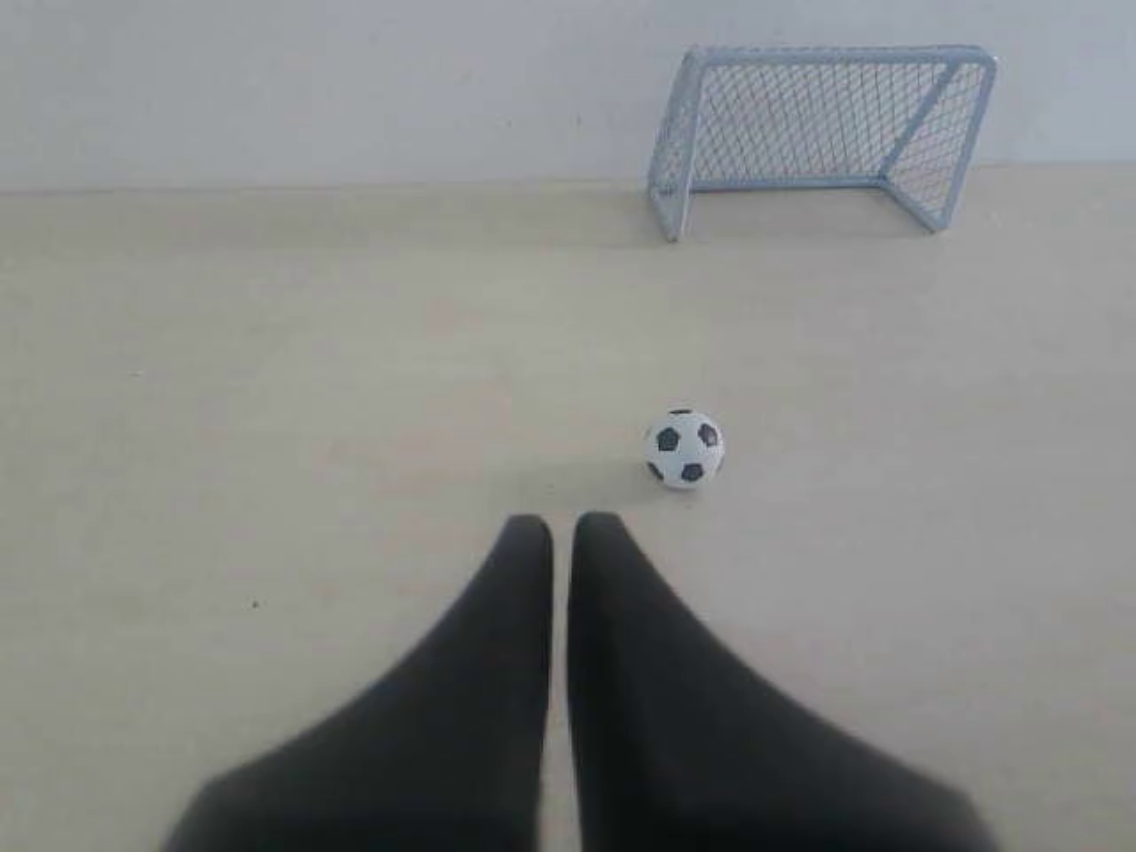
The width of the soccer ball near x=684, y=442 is 3.4 centimeters.
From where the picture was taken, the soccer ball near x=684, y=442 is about 37.4 centimeters away.
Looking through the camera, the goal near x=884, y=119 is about 67.6 centimeters away.
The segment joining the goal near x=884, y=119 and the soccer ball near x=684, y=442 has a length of 42.6 centimeters.
